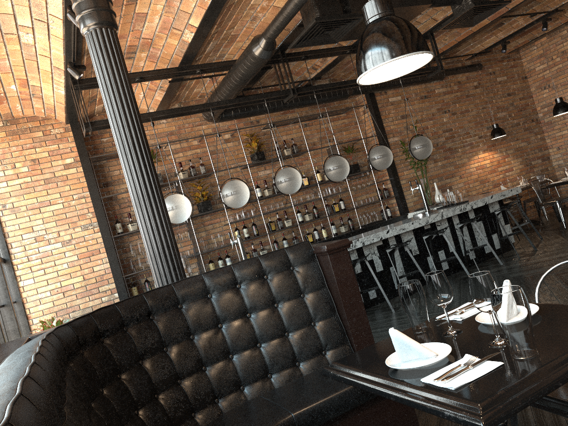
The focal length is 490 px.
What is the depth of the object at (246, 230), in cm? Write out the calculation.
Endpoints: (243, 224), (247, 239)
Physical size ≈ 25.1 cm
Apparent size = √((247 − 243)² + (239 − 224)²) = 16 px
Distance from the camera = focal length × physical size / apparent size = 490 × 25.1 / 16 = 768.7 cm
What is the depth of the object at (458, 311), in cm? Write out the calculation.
Endpoints: (435, 320), (472, 303)
Physical size ≈ 17.5 cm
Apparent size = √((472 − 435)² + (320 − 303)²) = 41 px
Distance from the camera = focal length × physical size / apparent size = 490 × 17.5 / 41 = 209.1 cm
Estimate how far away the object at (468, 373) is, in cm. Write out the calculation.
Endpoints: (420, 380), (503, 363)
Physical size ≈ 26.0 cm
Apparent size = √((503 − 420)² + (380 − 363)²) = 85 px
Distance from the camera = focal length × physical size / apparent size = 490 × 26.0 / 85 = 149.9 cm
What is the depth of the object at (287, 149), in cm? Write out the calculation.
Endpoints: (285, 140), (287, 157)
Physical size ≈ 28.7 cm
Apparent size = √((287 − 285)² + (157 − 140)²) = 17 px
Distance from the camera = focal length × physical size / apparent size = 490 × 28.7 / 17 = 827.2 cm
